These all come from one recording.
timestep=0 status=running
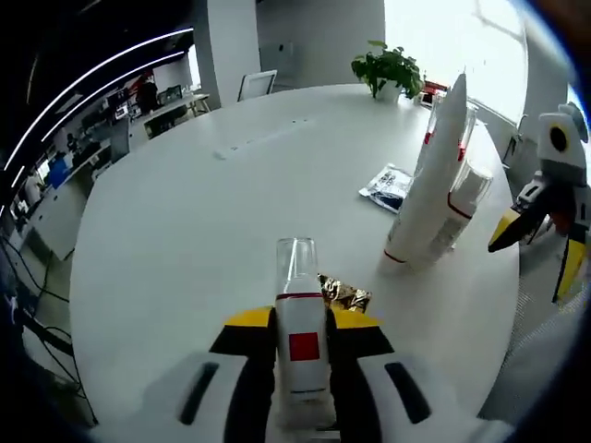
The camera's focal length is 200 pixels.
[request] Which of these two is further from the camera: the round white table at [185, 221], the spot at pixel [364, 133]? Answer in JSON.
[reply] {"result": "spot at pixel [364, 133]"}
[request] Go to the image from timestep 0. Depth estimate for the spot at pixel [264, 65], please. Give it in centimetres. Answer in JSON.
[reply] {"result_cm": 260.1}
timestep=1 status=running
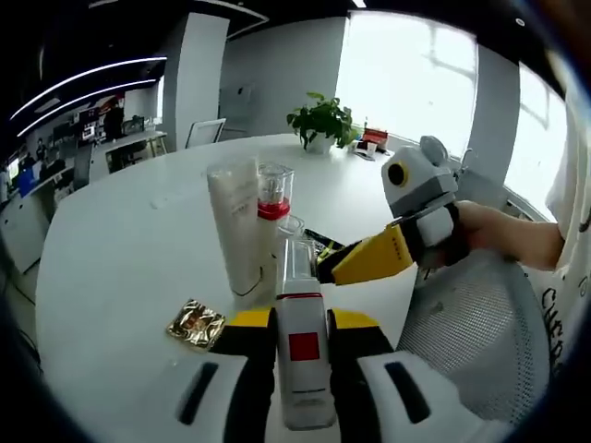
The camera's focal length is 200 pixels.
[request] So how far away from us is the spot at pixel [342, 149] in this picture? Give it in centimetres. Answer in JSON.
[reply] {"result_cm": 120.8}
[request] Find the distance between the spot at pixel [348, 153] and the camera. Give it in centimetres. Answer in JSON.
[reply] {"result_cm": 114.2}
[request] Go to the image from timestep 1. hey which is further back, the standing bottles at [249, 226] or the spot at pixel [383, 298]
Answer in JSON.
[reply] {"result": "spot at pixel [383, 298]"}
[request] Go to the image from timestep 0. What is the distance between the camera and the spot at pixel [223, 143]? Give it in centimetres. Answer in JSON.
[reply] {"result_cm": 43.7}
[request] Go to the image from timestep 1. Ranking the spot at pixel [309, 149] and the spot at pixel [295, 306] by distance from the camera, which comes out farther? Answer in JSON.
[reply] {"result": "spot at pixel [309, 149]"}
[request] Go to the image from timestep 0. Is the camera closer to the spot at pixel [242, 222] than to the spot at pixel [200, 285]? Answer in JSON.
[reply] {"result": false}
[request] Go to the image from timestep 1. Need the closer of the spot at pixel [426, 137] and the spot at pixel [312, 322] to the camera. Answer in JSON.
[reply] {"result": "spot at pixel [312, 322]"}
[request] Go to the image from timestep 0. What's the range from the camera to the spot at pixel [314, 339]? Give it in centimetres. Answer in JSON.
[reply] {"result_cm": 8.7}
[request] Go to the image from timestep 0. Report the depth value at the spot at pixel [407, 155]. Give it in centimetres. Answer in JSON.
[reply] {"result_cm": 35.0}
